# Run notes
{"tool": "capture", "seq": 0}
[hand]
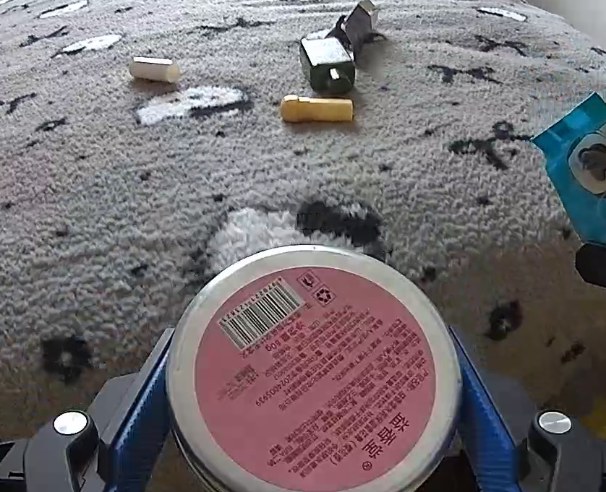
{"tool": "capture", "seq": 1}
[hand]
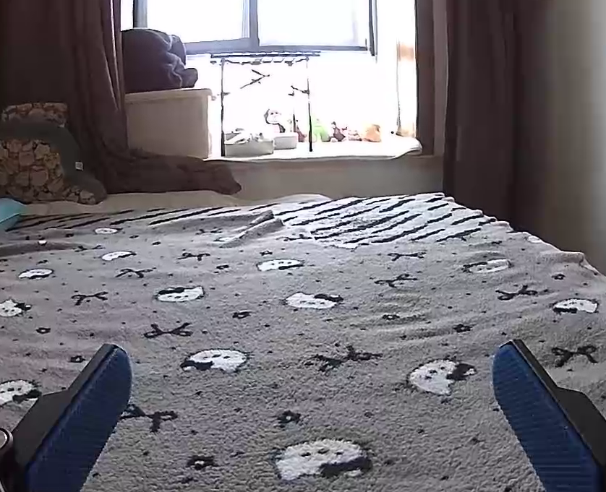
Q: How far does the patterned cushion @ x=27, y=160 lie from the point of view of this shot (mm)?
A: I'd estimate 1520 millimeters.
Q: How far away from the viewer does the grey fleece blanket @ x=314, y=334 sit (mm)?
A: I'd say 691 millimeters.
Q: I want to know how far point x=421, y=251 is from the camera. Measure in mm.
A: I'd say 1001 millimeters.
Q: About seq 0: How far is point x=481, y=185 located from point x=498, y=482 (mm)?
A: It comes to 239 millimeters.
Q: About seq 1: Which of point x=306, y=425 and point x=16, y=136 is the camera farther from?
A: Point x=16, y=136 is more distant.
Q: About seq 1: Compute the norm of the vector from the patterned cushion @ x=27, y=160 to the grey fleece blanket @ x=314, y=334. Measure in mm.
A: approx 1472 millimeters
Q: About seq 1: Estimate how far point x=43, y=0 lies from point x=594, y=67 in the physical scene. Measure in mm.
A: My estimate is 2355 millimeters.
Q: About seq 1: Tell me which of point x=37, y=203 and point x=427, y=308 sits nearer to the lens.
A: Looks like point x=427, y=308.
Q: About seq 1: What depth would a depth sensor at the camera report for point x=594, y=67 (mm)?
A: Around 1437 millimeters.
